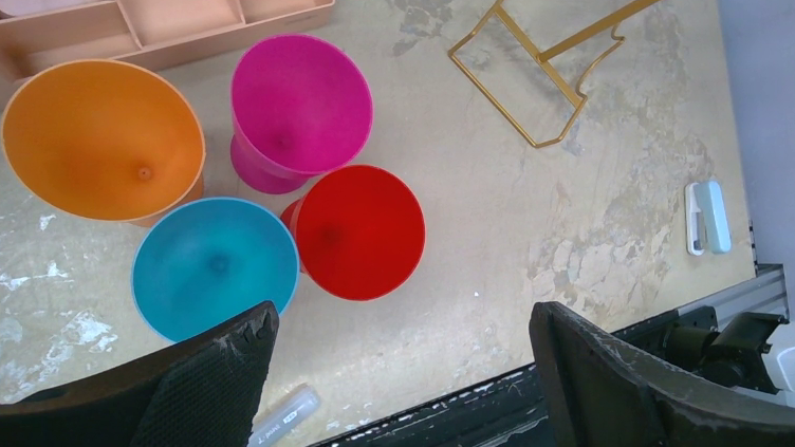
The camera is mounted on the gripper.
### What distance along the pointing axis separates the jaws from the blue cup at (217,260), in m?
approx. 0.133 meters

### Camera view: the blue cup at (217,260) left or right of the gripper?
left

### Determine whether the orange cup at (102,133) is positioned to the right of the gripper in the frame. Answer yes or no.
no

